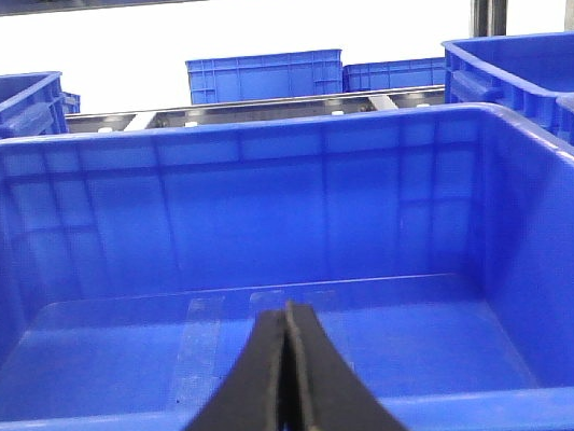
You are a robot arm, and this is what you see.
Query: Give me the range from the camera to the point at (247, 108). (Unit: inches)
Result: It's 43.7 in away.
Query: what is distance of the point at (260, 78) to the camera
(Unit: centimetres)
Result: Somewhere near 146.9 cm.
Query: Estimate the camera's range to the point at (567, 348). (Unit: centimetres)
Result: 33.9 cm, roughly.
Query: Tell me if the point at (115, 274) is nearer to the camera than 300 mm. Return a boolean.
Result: False
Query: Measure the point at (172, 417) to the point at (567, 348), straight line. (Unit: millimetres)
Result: I'd say 272 mm.
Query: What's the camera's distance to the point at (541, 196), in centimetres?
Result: That's 35.7 cm.
